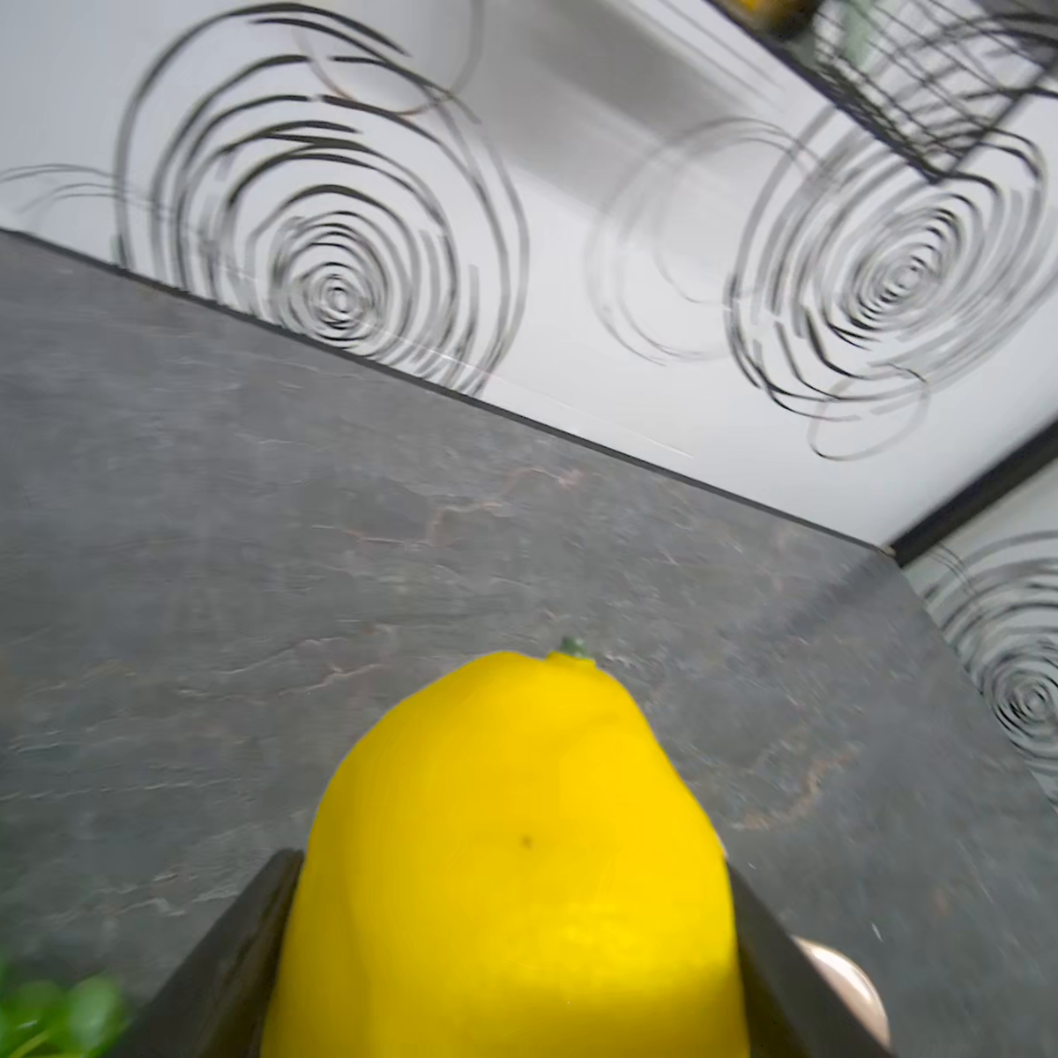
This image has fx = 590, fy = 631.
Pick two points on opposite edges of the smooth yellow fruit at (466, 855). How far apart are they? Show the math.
True size ≈ 5.4 cm
Edges: (307, 855), (722, 855)
Size in the image = 722 - 307 = 415 px
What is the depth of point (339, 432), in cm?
42.7
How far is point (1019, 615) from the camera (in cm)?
67.5
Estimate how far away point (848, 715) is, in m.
0.502
